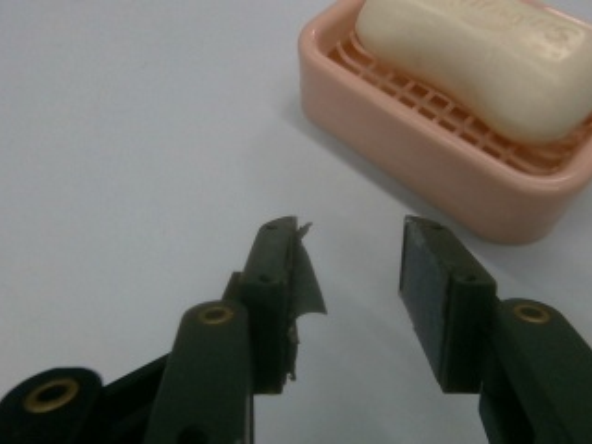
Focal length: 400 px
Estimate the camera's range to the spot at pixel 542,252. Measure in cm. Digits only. 14.7
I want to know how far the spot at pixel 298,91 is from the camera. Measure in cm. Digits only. 19.5
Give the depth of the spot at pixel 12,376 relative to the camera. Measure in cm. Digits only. 14.8
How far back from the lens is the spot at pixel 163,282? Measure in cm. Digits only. 15.8
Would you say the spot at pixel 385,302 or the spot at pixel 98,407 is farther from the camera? spot at pixel 385,302
